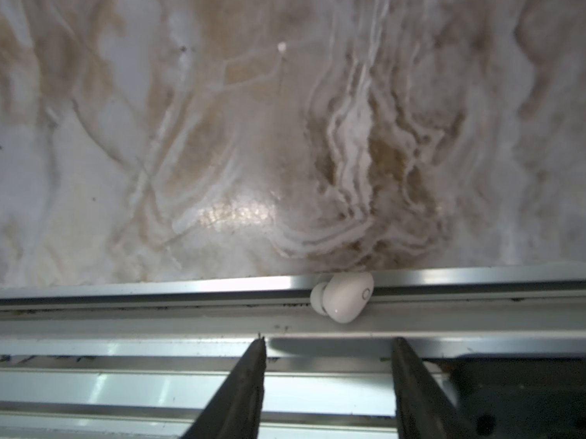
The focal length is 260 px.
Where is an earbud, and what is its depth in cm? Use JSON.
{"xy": [341, 297], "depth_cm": 9.5}
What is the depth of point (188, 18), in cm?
6.9
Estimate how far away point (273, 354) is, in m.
0.104
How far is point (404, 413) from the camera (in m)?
0.081
